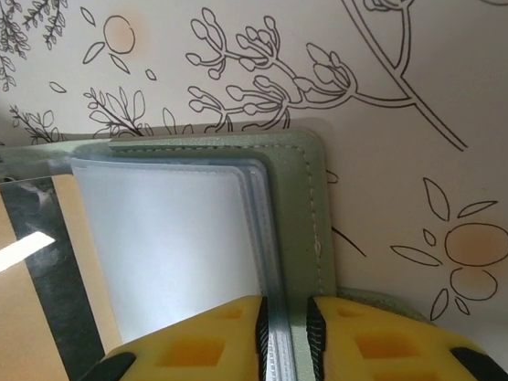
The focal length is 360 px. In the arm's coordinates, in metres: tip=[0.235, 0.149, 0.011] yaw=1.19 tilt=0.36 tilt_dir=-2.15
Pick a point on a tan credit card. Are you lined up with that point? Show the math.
Tan credit card: pixel (53, 321)
Where the gripper would land: (291, 310)
Offset right in the image ≈ -0.075 m
Offset up in the image ≈ -0.016 m
Image right, in the arm's axes = (cos(yaw), sin(yaw)) = (cos(1.19), sin(1.19)) = (0.372, 0.928)
Image up, in the arm's axes = (-sin(yaw), cos(yaw)) = (-0.928, 0.372)
Move = offset right × image right + offset up × image up = -0.075 × (0.372, 0.928) + (-0.016) × (-0.928, 0.372) = (-0.013, -0.076) m
New position = tip + move = (0.235, 0.149) + (-0.013, -0.076) = (0.222, 0.073) m
Length of the move = √((-0.013)² + (-0.076)²) = 0.077 m
Lined up (within 0.02 m)? 0.077 ≥ 0.02, so no
